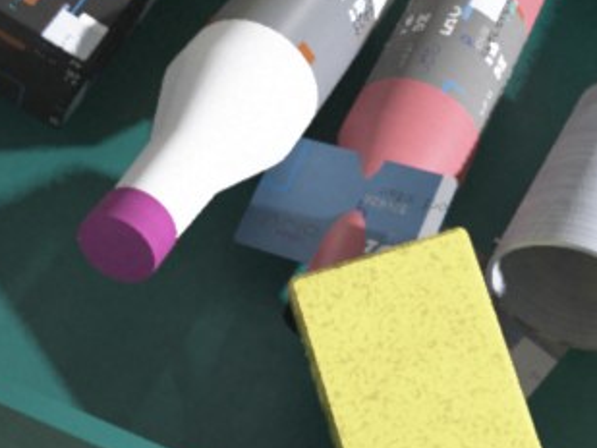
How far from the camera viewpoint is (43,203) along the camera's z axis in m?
0.529

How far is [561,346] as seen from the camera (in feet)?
1.675

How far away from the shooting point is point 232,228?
0.530m

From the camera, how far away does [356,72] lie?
1.922ft

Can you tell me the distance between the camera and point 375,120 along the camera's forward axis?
0.500 meters

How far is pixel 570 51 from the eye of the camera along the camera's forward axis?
60.7 centimetres

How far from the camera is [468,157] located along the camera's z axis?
513mm
